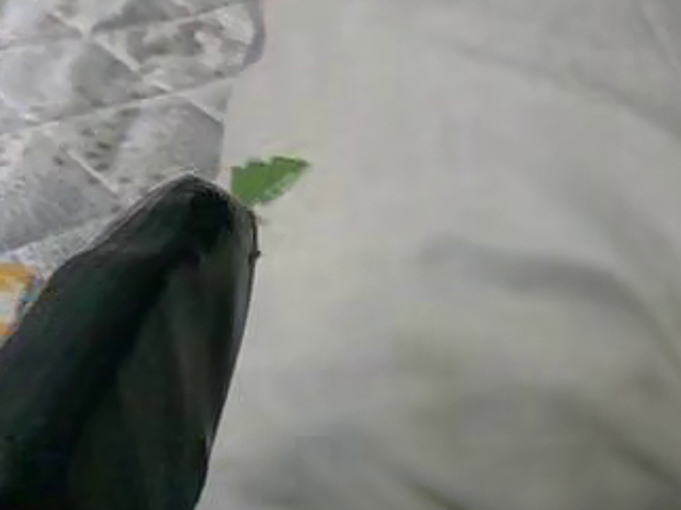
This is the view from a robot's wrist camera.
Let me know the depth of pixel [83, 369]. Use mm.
66
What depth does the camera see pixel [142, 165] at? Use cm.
54.2
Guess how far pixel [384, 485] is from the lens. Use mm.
265
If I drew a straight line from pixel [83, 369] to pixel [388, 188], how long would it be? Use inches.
9.4
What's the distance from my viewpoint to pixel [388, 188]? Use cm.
30.1
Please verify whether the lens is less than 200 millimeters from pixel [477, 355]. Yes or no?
no
